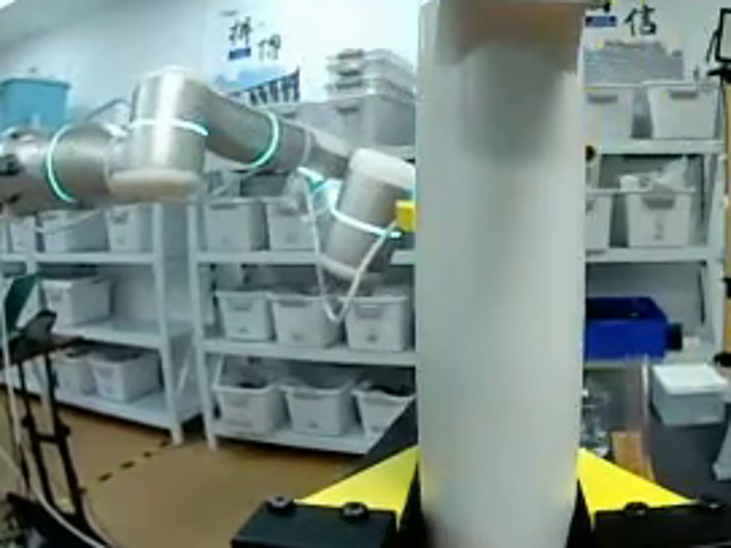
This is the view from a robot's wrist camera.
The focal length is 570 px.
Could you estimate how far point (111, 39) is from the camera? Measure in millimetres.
About 3455 mm.
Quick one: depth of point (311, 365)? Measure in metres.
About 2.871 m.
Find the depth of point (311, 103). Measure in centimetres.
About 241.7 cm.
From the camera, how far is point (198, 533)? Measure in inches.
About 74.9 in.
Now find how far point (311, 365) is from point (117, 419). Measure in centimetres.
About 132.4 cm.
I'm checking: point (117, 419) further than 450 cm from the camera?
No.
